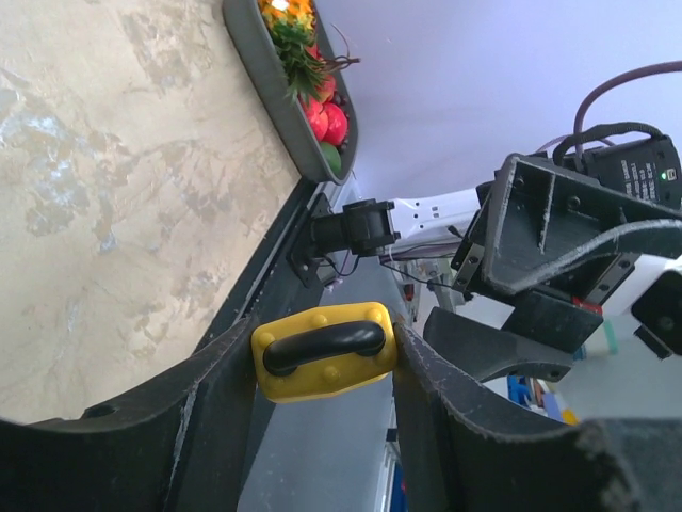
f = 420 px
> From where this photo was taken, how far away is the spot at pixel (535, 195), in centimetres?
21.6 centimetres
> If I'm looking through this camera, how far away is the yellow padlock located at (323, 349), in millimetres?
116 millimetres
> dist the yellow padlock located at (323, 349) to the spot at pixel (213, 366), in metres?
0.031 metres
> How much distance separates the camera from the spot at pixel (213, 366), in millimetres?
97 millimetres
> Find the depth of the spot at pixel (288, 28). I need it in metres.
0.573 metres
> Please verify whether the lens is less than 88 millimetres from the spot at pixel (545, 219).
no
